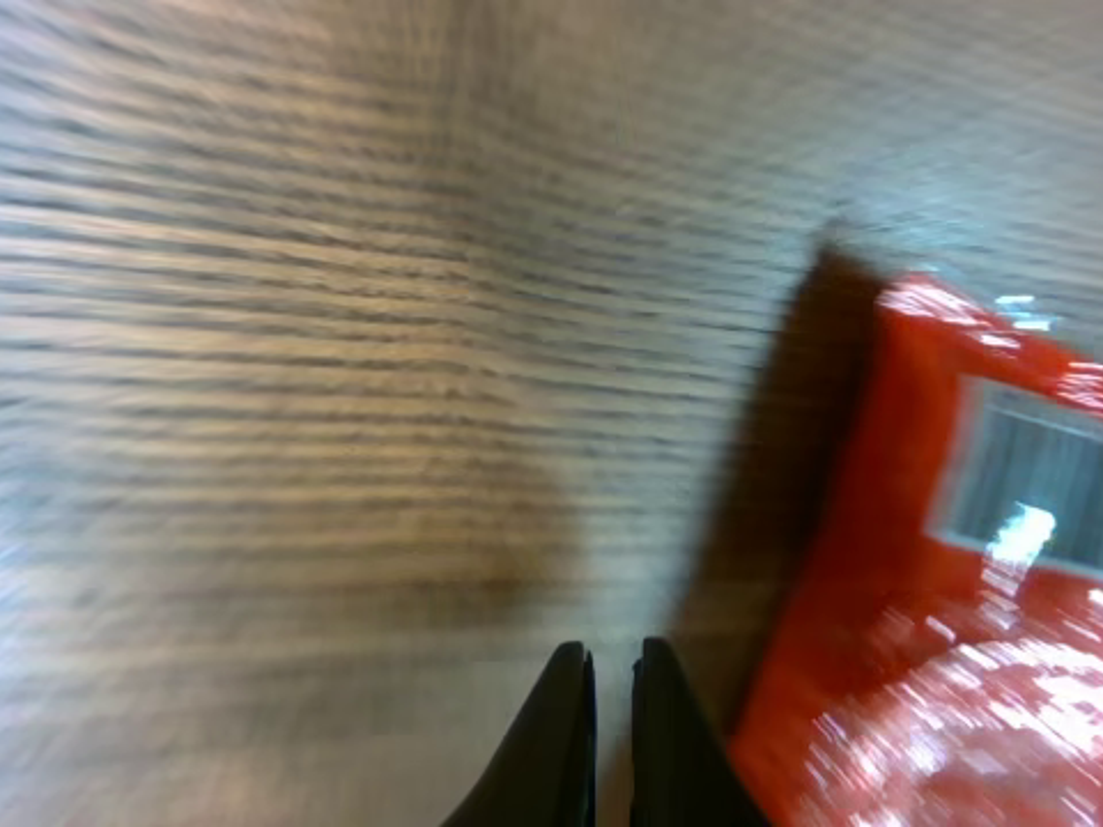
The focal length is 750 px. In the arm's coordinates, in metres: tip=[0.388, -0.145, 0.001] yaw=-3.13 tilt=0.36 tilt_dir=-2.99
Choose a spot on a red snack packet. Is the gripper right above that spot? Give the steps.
Red snack packet: at (1053, 662)
Going straight down, the gripper lands at: (582, 626)
Gap right in the image ~ 0.059 m
Gap up in the image ~ -0.003 m
Image right, in the arm's axes = (cos(yaw), sin(yaw)) = (cos(-3.13), sin(-3.13)) = (-1.000, -0.012)
Image up, in the arm's axes = (-sin(yaw), cos(yaw)) = (0.012, -1.000)
Move = gap right * image right + gap up * image up = 0.059 * (-1.000, -0.012) + (-0.003) * (0.012, -1.000) = (-0.059, 0.002) m
Target = tip + move = (0.388, -0.145) + (-0.059, 0.002) = (0.329, -0.143) m
Length of the move = sqrt((-0.059)**2 + 0.002**2) = 0.059 m
Lined up (within 0.02 m)? 0.059 >= 0.02, so no
